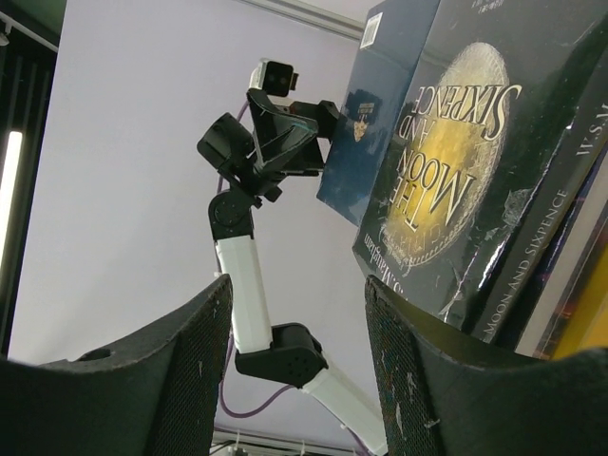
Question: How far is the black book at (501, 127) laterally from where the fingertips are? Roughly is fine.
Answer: From here, 7cm right.

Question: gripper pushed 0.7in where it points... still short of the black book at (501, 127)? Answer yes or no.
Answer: yes

